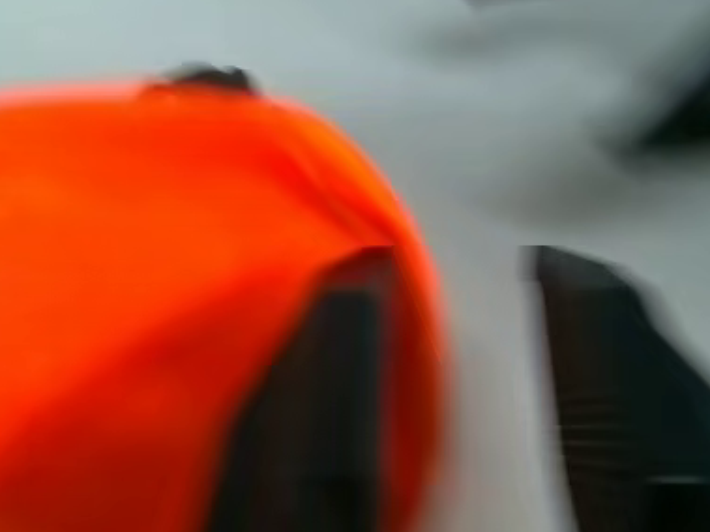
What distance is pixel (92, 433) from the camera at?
13.2 cm or so.
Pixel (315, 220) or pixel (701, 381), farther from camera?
Probably pixel (315, 220).
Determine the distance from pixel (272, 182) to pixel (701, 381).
Just about 7.5 cm.
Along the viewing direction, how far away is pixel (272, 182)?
Pixel (272, 182) sits about 12.5 cm away.
